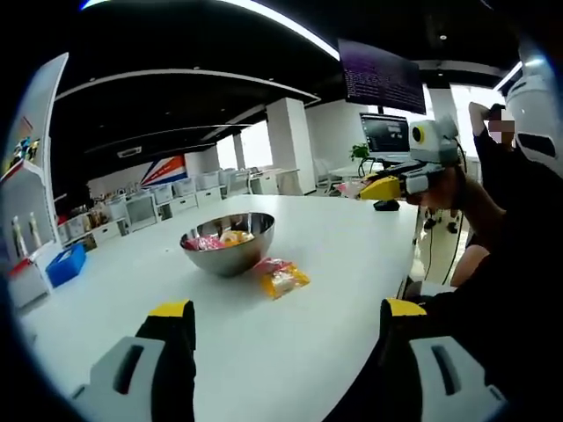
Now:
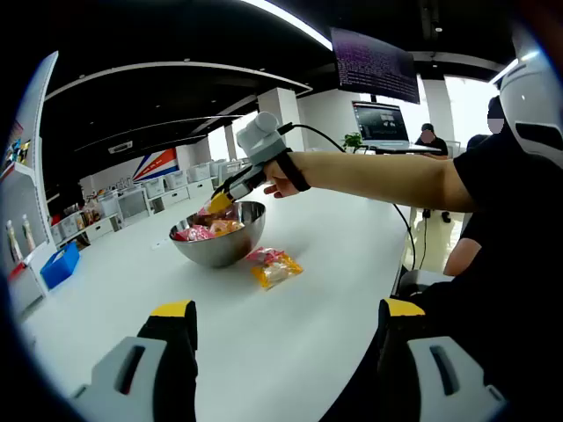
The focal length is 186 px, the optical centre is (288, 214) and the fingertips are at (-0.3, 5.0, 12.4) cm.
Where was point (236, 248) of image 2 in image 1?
[245, 258]
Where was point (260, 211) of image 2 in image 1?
[269, 223]
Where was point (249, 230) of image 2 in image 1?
[258, 241]
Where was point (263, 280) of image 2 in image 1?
[271, 289]
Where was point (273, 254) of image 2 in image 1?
[281, 265]
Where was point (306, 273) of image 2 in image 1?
[313, 284]
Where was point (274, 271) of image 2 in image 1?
[281, 281]
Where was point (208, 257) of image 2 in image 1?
[217, 266]
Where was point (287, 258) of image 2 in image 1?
[294, 268]
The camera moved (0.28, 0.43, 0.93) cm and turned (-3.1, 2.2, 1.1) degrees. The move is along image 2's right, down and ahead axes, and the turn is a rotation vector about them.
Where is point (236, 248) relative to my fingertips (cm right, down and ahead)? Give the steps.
In image 1: (245, 258)
Lens distortion: small
Corrected for the turn = (245, 258) rotated by (3.1, -2.2, -1.1) degrees = (239, 249)
Disparity in x = 239 - 236 = 3 px, too small to triangulate
Depth ≈ 28.7 cm
Right of the camera ≈ -8.4 cm
Down from the camera ≈ 5.5 cm
From the fingertips = (right, down, depth) - fingertips = (-8.4, 5.5, 28.7) - (-0.3, 5.0, 12.4) = (-8.1, 0.5, 16.3) cm
Between the fingers? no
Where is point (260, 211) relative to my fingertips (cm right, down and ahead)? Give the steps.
In image 1: (269, 223)
Lens distortion: small
Corrected for the turn = (269, 223) rotated by (3.1, -2.2, -1.1) degrees = (262, 213)
Disparity in x = 262 - 260 = 2 px, too small to triangulate
Depth ≈ 36.9 cm
Right of the camera = (x - centre x) · depth / focal length = (260 - 288) · 36.9 / 186 = -5.6 cm
Down from the camera = (y - centre y) · depth / focal length = (211 - 214) · 36.9 / 186 = -0.6 cm
From the fingertips = (right, down, depth) - fingertips = (-5.6, -0.6, 36.9) - (-0.3, 5.0, 12.4) = (-5.3, -5.6, 24.5) cm
Between the fingers? no
